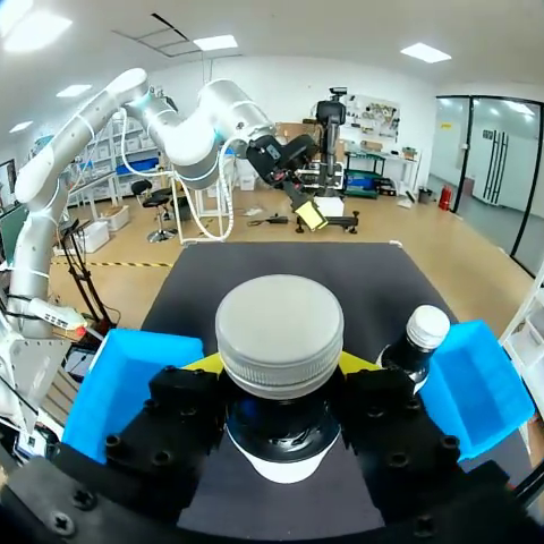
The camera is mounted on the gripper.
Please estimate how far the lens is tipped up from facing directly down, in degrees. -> 55
